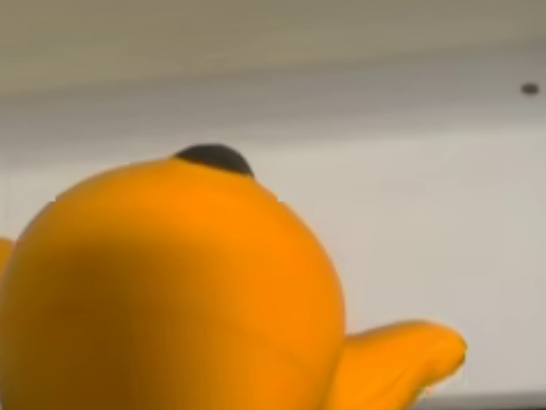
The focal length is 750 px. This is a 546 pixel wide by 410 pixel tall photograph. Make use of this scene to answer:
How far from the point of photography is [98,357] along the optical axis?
0.076 meters

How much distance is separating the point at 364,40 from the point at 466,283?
0.496 feet

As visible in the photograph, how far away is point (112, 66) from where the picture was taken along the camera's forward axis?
0.398 m

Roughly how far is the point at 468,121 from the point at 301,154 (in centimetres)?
7.9

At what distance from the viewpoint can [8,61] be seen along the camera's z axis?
1.269 ft

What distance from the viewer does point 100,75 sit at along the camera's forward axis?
40.1 cm

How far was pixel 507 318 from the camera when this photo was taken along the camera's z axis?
304 millimetres

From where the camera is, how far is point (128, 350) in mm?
75

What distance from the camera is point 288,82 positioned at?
40.6 cm

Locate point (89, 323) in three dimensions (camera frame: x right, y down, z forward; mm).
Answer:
(-20, 13, 78)

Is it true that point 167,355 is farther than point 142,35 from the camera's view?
No

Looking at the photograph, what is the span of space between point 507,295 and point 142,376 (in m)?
0.259

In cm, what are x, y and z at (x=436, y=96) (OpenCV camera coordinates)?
(7.7, -5.2, 39.5)

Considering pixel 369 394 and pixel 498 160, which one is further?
pixel 498 160

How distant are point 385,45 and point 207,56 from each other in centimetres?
9.2

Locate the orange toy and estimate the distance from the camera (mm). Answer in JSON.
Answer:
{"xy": [176, 360], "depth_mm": 75}

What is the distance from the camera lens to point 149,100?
398 millimetres

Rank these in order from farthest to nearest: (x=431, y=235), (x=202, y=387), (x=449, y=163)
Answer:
(x=449, y=163), (x=431, y=235), (x=202, y=387)
